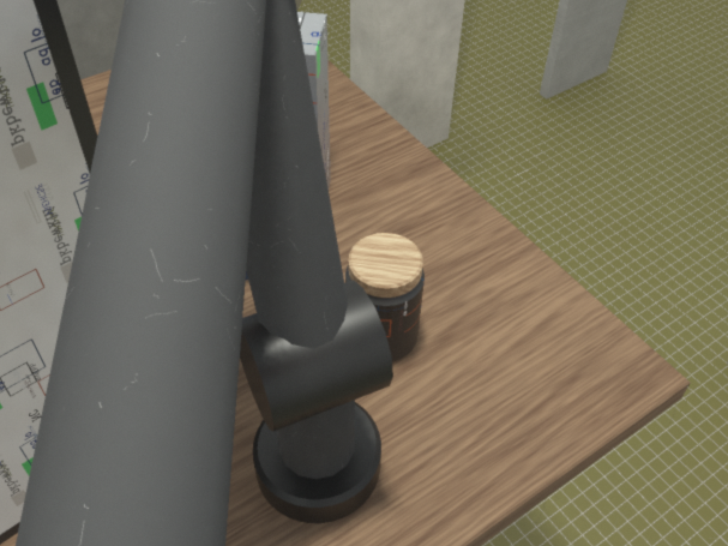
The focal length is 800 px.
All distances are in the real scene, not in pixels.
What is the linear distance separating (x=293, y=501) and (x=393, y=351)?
15.7 centimetres

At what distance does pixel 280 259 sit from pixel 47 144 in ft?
0.448

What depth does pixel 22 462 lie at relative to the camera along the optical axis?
466mm

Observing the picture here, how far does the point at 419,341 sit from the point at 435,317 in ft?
0.102

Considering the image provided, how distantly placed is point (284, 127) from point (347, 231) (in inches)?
14.92

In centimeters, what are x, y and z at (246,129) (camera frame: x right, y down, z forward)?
(-4.2, -5.2, 28.7)

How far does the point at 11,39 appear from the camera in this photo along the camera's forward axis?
0.311 m

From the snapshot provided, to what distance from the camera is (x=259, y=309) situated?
0.468 metres

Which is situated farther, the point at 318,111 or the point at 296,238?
the point at 318,111

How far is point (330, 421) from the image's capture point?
1.697 feet

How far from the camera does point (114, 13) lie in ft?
7.177

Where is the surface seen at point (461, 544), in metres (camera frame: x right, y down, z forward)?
(0.070, 0.196, 0.578)

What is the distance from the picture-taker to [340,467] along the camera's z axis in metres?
0.573

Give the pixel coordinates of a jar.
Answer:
(391, 286)

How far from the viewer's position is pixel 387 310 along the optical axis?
2.033 feet

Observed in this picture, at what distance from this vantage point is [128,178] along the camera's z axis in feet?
0.836
